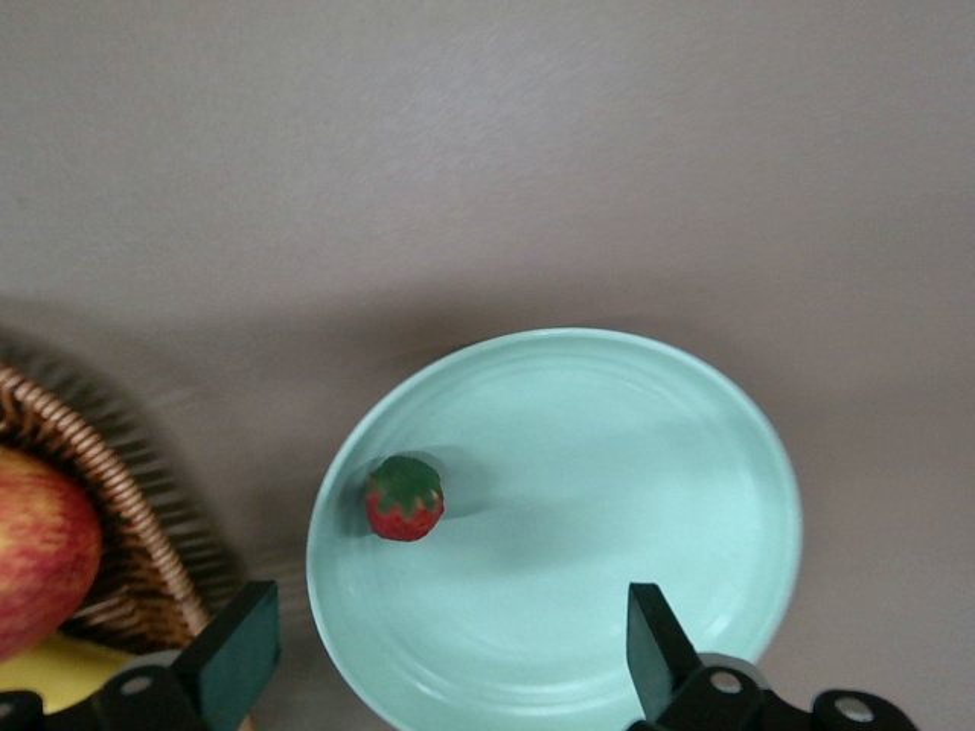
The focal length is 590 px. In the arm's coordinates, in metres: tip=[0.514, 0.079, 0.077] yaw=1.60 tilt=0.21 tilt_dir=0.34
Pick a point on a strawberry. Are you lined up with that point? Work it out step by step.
Strawberry: at (405, 497)
Spot straight below the gripper: (453, 465)
Offset right in the picture ≈ -0.018 m
Offset up in the picture ≈ 0.000 m
Picture right, in the arm's axes = (cos(yaw), sin(yaw)) = (cos(1.60), sin(1.60)) = (-0.029, 1.000)
Picture up, in the arm's axes = (-sin(yaw), cos(yaw)) = (-1.000, -0.029)
Move = offset right · picture right + offset up · picture up = -0.018 · (-0.029, 1.000) + 0.000 · (-1.000, -0.029) = (0.001, -0.018) m
New position = tip + move = (0.514, 0.079) + (0.001, -0.018) = (0.515, 0.061) m
Distance to move = √(0.001² + (-0.018)²) = 0.018 m
Lined up (within 0.02 m)? 0.018 < 0.02, so yes
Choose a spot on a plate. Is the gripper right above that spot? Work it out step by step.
Plate: at (610, 457)
Spot straight below the gripper: (453, 465)
Offset right in the picture ≈ 0.066 m
Offset up in the picture ≈ 0.000 m
Picture right, in the arm's axes = (cos(yaw), sin(yaw)) = (cos(1.60), sin(1.60)) = (-0.029, 1.000)
Picture up, in the arm's axes = (-sin(yaw), cos(yaw)) = (-1.000, -0.029)
Move = offset right · picture right + offset up · picture up = 0.066 · (-0.029, 1.000) + 0.000 · (-1.000, -0.029) = (-0.002, 0.066) m
New position = tip + move = (0.514, 0.079) + (-0.002, 0.066) = (0.512, 0.145) m
Distance to move = √((-0.002)² + 0.066²) = 0.066 m
Lined up (within 0.02 m)? 0.066 ≥ 0.02, so no
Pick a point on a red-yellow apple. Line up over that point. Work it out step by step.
Red-yellow apple: at (38, 541)
Spot straight below the gripper: (453, 465)
Offset right in the picture ≈ -0.133 m
Offset up in the picture ≈ 0.004 m
Picture right, in the arm's axes = (cos(yaw), sin(yaw)) = (cos(1.60), sin(1.60)) = (-0.029, 1.000)
Picture up, in the arm's axes = (-sin(yaw), cos(yaw)) = (-1.000, -0.029)
Move = offset right · picture right + offset up · picture up = -0.133 · (-0.029, 1.000) + 0.004 · (-1.000, -0.029) = (0.000, -0.133) m
New position = tip + move = (0.514, 0.079) + (0.000, -0.133) = (0.514, -0.054) m
Distance to move = √(0.000² + (-0.133)²) = 0.133 m
Lined up before the move (within 0.02 m)? 0.133 ≥ 0.02, so no
